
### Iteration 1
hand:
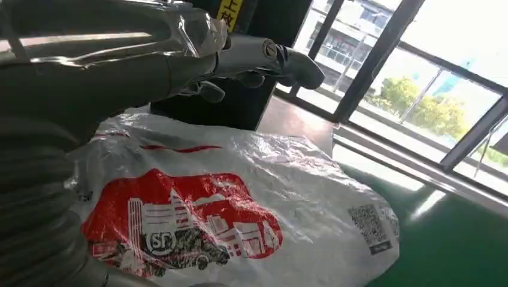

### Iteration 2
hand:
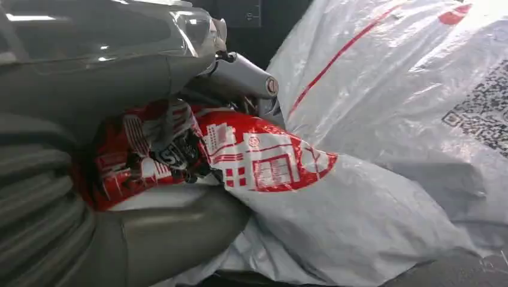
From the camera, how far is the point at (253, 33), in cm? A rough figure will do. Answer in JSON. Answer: {"estimate_cm": 24}
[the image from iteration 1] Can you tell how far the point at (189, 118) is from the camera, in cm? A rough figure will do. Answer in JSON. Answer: {"estimate_cm": 31}
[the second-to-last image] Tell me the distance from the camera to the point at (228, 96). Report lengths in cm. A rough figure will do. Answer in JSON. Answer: {"estimate_cm": 29}
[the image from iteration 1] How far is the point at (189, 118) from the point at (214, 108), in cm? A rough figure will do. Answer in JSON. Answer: {"estimate_cm": 3}
